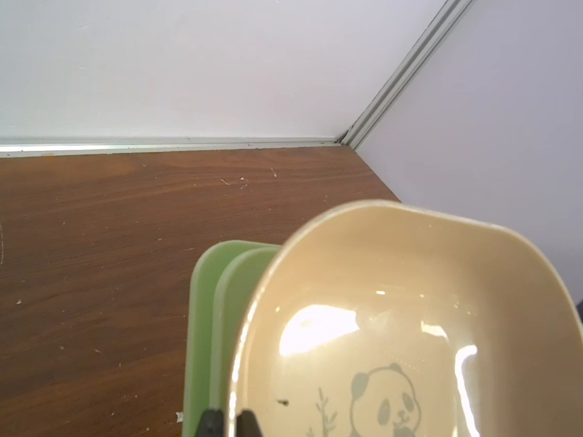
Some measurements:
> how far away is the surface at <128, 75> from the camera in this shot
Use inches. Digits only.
15.4
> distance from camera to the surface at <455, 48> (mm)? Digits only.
717
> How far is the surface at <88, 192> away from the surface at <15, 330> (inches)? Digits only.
6.5
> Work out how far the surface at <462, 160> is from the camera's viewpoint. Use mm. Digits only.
730
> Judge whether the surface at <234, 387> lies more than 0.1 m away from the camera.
No
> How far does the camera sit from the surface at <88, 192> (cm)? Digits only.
36.6
